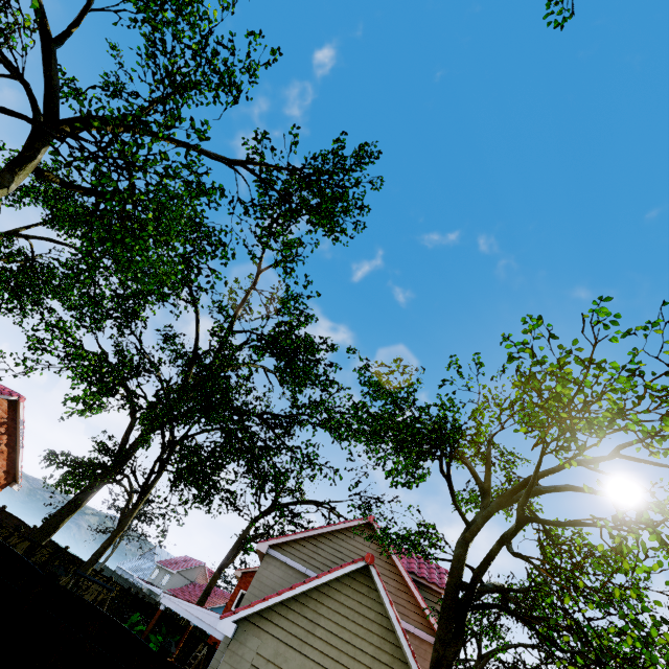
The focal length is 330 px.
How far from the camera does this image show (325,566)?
15.3 metres

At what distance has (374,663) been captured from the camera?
9539 millimetres

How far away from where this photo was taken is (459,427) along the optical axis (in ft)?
31.9

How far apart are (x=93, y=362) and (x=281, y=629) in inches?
595

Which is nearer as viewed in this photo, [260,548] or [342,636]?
[342,636]

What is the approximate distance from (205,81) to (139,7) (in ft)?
6.10

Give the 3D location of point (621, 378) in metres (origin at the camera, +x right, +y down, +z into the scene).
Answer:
(4.43, 0.69, 5.17)

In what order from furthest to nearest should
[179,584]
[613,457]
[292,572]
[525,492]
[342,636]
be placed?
[179,584]
[292,572]
[342,636]
[613,457]
[525,492]

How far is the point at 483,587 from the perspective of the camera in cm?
846

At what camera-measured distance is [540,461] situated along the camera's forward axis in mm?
6059

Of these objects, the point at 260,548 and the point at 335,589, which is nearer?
the point at 335,589

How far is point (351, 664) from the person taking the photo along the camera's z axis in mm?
9484

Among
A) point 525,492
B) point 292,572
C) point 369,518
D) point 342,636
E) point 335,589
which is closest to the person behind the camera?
point 525,492

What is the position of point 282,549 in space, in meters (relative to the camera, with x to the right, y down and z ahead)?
(-2.42, 10.04, 15.63)

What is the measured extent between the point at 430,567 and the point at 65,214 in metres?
20.7

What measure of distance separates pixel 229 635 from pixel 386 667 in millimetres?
4547

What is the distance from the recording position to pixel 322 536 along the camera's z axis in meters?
16.1

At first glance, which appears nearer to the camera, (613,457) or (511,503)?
(613,457)

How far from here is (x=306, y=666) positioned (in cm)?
938

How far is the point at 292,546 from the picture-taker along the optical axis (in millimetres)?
15742

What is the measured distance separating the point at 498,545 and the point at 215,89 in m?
11.9

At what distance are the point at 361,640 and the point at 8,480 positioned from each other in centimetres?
2343

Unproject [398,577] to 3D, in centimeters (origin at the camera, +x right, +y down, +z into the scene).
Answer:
(292, 1104, 1520)
